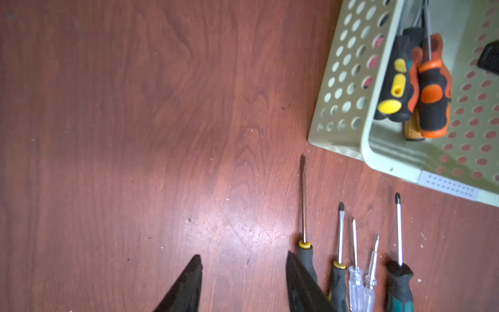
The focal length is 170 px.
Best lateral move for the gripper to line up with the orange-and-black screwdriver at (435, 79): right.
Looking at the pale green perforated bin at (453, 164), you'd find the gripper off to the left in this shot.
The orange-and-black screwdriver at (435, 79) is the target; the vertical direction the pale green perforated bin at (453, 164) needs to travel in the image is up.
